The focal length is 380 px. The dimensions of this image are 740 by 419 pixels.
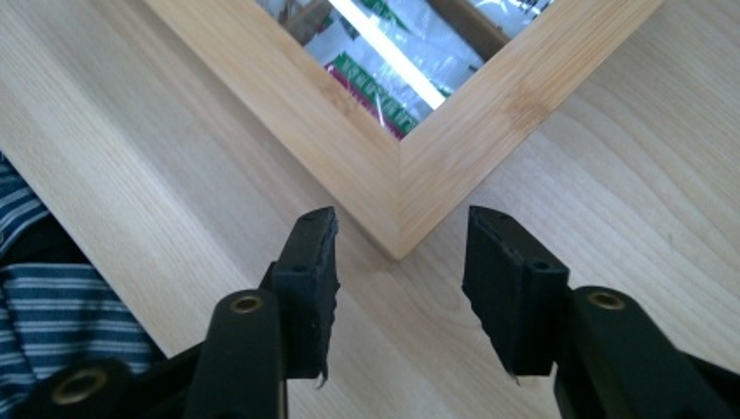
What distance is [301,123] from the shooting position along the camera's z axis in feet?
0.344

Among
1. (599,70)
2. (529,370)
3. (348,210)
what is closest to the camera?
(529,370)

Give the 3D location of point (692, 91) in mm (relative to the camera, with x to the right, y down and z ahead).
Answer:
(177, -65, 207)

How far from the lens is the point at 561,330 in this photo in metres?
0.072

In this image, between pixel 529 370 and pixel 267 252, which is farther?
pixel 267 252

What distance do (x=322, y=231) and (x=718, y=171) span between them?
22.5 centimetres

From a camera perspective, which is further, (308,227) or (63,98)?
(63,98)

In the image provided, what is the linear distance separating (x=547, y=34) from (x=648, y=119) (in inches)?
5.25

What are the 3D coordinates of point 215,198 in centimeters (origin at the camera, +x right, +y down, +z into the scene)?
(-7.7, -0.6, 18.9)

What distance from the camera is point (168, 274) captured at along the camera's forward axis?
0.595ft

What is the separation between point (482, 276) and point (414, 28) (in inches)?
3.70

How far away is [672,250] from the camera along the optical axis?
0.624 feet

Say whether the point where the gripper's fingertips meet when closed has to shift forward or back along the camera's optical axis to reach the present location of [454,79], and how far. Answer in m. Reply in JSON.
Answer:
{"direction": "forward", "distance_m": 0.018}

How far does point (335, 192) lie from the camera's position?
0.335 feet

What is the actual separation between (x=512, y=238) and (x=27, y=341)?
23.2cm

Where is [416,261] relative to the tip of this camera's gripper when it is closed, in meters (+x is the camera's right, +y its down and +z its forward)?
(0.014, 0.019, 0.074)

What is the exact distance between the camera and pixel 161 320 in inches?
6.98

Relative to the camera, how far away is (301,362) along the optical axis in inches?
2.94

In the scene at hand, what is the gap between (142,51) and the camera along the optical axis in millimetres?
202

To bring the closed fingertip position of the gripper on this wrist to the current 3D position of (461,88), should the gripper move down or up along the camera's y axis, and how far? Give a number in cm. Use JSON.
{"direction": "up", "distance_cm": 4.1}

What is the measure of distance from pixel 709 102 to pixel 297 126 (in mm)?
232

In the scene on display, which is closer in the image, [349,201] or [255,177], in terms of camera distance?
[349,201]

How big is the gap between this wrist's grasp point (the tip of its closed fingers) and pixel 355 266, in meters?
0.077

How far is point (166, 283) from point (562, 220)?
0.649ft

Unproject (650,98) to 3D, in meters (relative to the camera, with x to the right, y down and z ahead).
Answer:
(0.153, -0.060, 0.206)

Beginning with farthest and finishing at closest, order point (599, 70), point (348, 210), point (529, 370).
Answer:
1. point (599, 70)
2. point (348, 210)
3. point (529, 370)

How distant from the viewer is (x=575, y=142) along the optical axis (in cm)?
20.0
